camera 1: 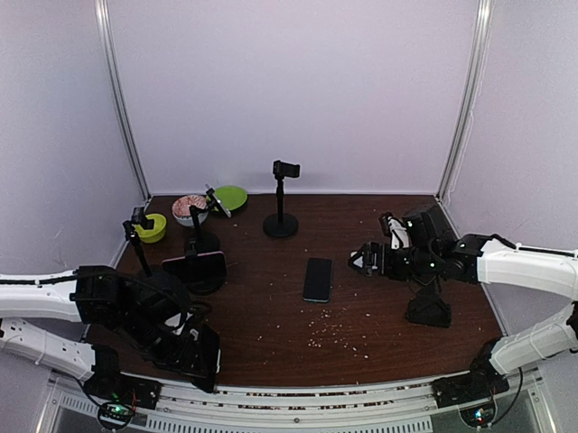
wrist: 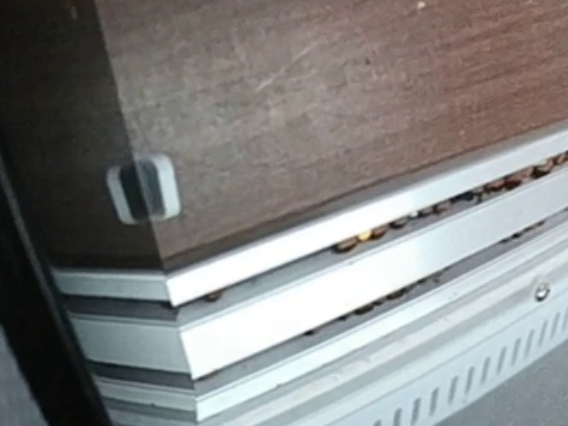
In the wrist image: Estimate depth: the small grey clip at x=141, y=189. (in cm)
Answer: 12.8 cm
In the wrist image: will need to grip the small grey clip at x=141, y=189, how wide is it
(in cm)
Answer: 1.5 cm
